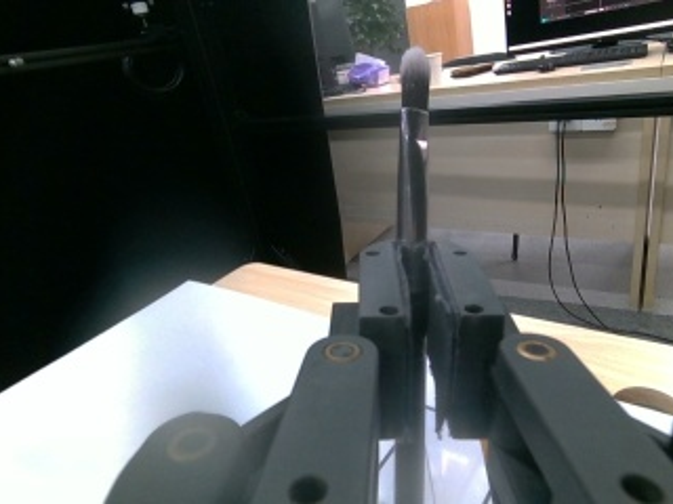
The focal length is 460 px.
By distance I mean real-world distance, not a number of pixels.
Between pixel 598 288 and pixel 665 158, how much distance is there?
0.54 metres

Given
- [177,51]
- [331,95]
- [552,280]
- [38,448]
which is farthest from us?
[331,95]

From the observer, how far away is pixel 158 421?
39.9cm

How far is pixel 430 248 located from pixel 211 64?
58.01 inches

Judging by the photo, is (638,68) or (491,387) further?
(638,68)

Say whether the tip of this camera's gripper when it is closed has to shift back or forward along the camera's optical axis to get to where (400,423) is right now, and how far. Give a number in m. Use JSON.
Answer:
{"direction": "back", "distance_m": 0.030}

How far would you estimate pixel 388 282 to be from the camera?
0.09 m

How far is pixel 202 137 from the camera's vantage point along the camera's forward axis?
1.55 m

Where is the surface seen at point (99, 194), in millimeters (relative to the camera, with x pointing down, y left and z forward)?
(-156, 636, 1285)

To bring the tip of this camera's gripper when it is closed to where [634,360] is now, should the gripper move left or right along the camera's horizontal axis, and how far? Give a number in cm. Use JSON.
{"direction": "right", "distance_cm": 23.0}

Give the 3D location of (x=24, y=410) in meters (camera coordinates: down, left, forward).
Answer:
(0.151, 0.295, 0.457)

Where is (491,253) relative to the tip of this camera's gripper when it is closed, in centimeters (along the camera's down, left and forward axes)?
(-0.2, -64.0, 178.5)

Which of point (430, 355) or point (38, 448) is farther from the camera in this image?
point (38, 448)

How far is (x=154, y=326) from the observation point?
0.55m

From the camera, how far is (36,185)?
1.16 meters

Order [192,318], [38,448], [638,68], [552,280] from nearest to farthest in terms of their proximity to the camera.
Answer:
[38,448] < [192,318] < [638,68] < [552,280]

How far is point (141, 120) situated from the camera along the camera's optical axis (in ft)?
4.55

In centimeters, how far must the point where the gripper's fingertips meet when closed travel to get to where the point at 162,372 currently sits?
41.3

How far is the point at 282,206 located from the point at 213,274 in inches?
13.14

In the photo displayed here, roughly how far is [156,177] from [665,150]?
1.43 metres

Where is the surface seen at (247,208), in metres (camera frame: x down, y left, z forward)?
(-0.145, 0.296, 1.565)

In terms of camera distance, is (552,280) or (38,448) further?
(552,280)

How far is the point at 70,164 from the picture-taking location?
1.23 meters

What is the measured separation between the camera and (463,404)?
0.08 metres

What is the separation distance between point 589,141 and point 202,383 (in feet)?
3.98

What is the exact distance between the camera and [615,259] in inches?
63.21

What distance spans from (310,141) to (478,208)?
0.61 meters
